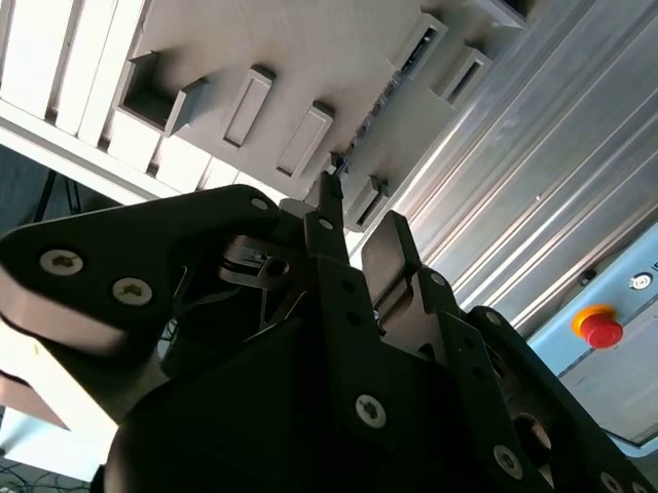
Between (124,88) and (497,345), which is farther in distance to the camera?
(124,88)

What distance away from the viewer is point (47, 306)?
2.50 inches

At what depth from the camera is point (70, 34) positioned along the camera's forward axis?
0.894 feet

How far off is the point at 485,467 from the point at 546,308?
0.369m

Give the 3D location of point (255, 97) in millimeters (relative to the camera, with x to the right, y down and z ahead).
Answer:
(-49, -100, 277)

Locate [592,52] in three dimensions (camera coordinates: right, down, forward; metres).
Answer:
(0.179, -0.129, 0.272)

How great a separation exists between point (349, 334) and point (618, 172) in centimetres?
33.2

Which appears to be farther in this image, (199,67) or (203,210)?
(199,67)

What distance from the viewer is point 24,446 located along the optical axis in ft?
5.519

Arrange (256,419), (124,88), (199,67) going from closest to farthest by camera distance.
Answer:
(256,419), (124,88), (199,67)

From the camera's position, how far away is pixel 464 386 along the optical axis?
0.268 ft

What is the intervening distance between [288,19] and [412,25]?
3.15 inches

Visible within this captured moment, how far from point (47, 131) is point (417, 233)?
304mm

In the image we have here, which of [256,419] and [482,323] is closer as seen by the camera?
[256,419]

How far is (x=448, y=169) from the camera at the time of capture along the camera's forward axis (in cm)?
31.7

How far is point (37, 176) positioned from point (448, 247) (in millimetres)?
1354

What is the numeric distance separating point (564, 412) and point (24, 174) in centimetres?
153.6

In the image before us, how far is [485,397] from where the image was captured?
0.082m

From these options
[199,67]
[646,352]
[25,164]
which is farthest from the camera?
[25,164]

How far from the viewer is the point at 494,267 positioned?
0.365m

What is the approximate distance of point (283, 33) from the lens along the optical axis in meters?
0.264

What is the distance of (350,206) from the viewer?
0.326 metres

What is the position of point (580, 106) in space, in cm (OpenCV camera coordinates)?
(18.2, -9.9, 29.0)
